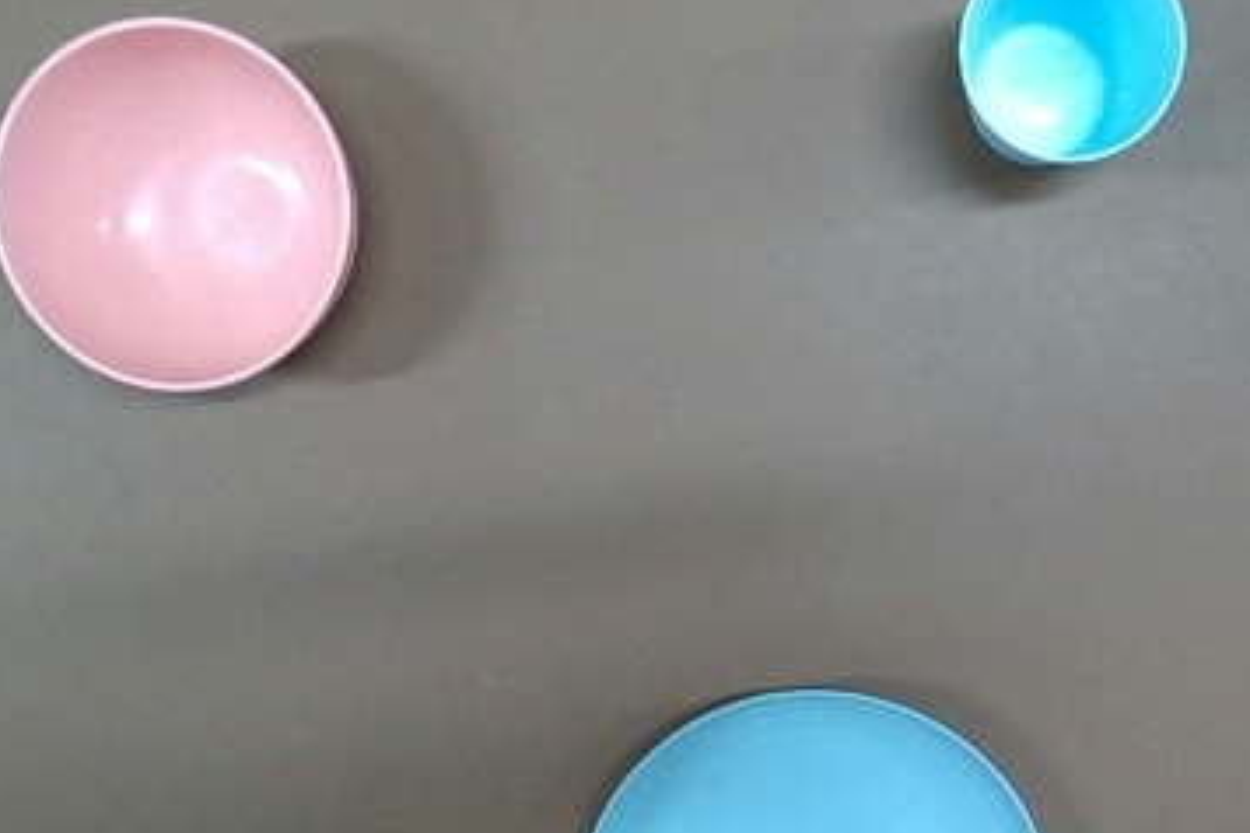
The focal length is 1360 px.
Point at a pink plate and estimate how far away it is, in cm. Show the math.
Location: (173, 194)
Opposite edges: (46, 329), (296, 79)
Span in pixels = √((296 − 46)² + (329 − 79)²) = 354 px
Actual span ≈ 13.9 cm
Depth = focal length × actual span ÷ span in pixels = 1360 × 13.9 ÷ 354 = 53.4 cm
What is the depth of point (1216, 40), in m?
0.533
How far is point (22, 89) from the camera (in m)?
0.507
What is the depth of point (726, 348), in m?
0.555
